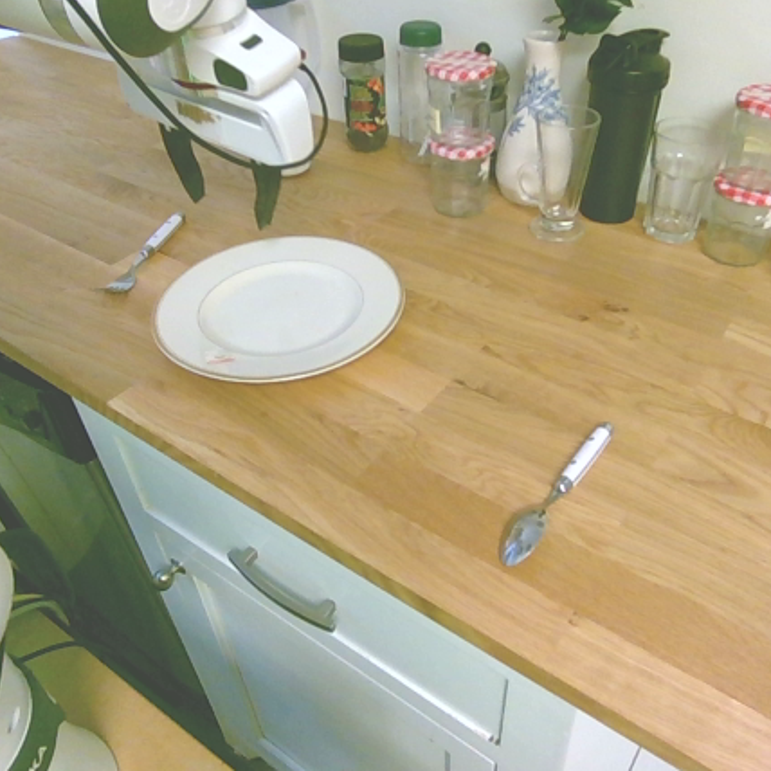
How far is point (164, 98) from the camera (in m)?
0.66
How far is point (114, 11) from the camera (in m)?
0.46
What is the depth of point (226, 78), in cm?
58.6
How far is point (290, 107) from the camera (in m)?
0.61
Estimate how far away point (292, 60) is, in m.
0.60
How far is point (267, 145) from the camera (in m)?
0.64
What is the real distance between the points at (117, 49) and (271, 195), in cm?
23.5
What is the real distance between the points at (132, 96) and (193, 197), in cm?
11.6
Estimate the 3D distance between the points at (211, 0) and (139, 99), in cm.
19.8
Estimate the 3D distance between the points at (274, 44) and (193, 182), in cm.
20.6
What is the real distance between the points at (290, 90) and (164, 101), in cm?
13.8
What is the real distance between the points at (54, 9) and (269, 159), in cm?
21.1
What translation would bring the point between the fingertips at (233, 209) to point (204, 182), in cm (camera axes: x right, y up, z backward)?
-3.2, 2.9, -0.3
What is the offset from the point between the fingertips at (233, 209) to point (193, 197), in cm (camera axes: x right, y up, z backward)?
-4.2, 1.3, 0.1
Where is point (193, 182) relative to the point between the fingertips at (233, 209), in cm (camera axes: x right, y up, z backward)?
-3.8, 2.6, 1.3
